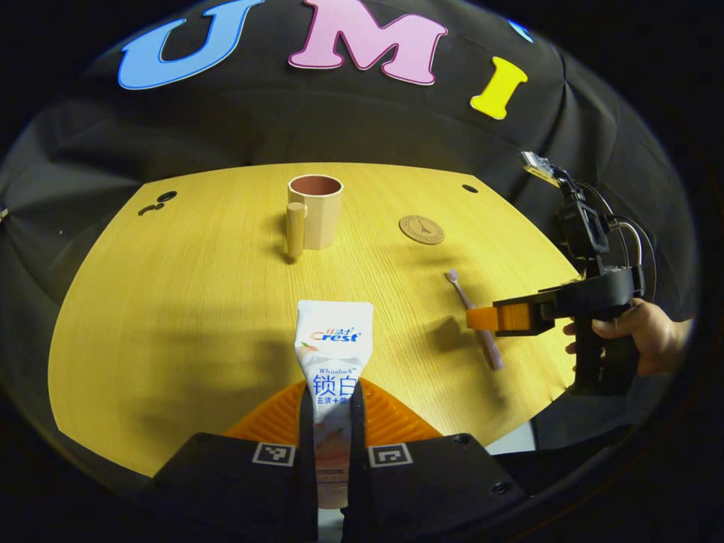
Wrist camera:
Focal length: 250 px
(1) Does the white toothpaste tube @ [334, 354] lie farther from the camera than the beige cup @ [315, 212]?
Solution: No.
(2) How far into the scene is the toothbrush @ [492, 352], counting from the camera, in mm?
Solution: Its depth is about 257 mm.
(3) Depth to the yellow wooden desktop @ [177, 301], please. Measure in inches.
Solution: It's roughly 9.3 in from the lens.
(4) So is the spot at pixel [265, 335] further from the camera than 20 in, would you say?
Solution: No.
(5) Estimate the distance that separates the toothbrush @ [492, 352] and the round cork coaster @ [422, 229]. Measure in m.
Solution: approx 0.271 m
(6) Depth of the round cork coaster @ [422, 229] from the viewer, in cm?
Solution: It's 43.1 cm away.
